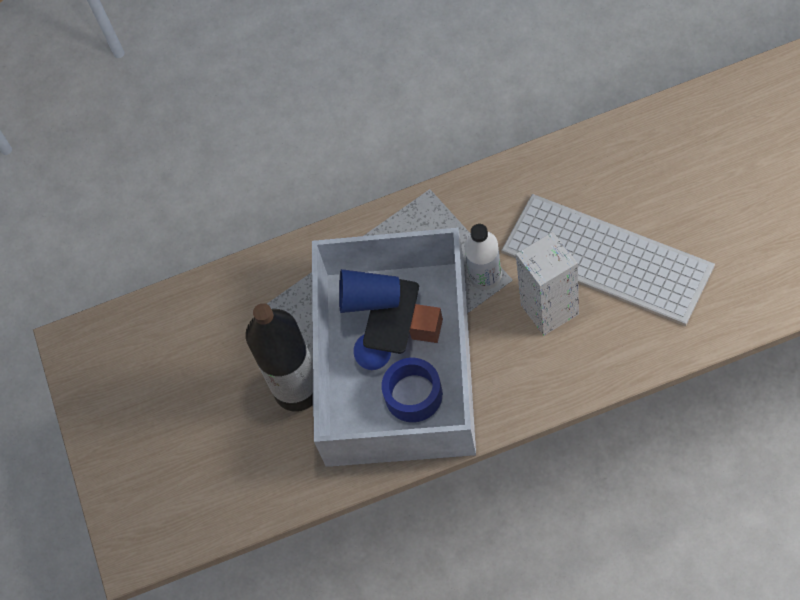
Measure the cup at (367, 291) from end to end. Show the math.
True size ≈ 10.5 cm
Edges: (339, 291), (399, 291)
Size in the image = 399 − 339 = 60 px
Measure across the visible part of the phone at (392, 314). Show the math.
True size ≈ 7.4 cm
Edges: (370, 310), (411, 319)
Size in the image = √((411 − 370)² + (319 − 310)²) = 42 px
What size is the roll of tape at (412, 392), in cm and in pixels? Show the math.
True size ≈ 11.3 cm
Edges: (402, 359), (422, 420)
Size in the image = √((422 − 402)² + (420 − 359)²) = 64 px
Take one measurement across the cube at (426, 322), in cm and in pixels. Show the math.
True size ≈ 6.0 cm
Edges: (424, 340), (429, 306)
Size in the image = √((429 − 424)² + (340 − 306)²) = 34 px
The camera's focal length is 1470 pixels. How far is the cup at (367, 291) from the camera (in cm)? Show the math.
Depth = focal length × true size ÷ size in the image = 1470 × 10.5 ÷ 60 = 257.2 cm
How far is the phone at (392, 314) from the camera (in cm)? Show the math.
Depth = focal length × true size ÷ size in the image = 1470 × 7.4 ÷ 42 = 259.0 cm
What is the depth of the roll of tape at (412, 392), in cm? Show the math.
Depth = focal length × true size ÷ size in the image = 1470 × 11.3 ÷ 64 = 259.5 cm
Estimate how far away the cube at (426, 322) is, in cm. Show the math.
Depth = focal length × true size ÷ size in the image = 1470 × 6.0 ÷ 34 = 259.4 cm
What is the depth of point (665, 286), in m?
2.59
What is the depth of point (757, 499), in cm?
304.8
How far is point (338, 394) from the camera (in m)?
2.59
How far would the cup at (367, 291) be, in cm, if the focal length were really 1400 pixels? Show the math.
Depth = focal length × true size ÷ size in the image = 1400 × 10.5 ÷ 60 = 245.0 cm
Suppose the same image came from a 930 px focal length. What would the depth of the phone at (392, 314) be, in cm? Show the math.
Depth = focal length × true size ÷ size in the image = 930 × 7.4 ÷ 42 = 163.9 cm
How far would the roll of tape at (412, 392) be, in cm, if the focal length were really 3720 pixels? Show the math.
Depth = focal length × true size ÷ size in the image = 3720 × 11.3 ÷ 64 = 656.8 cm
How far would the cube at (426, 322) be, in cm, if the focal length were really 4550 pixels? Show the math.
Depth = focal length × true size ÷ size in the image = 4550 × 6.0 ÷ 34 = 802.9 cm
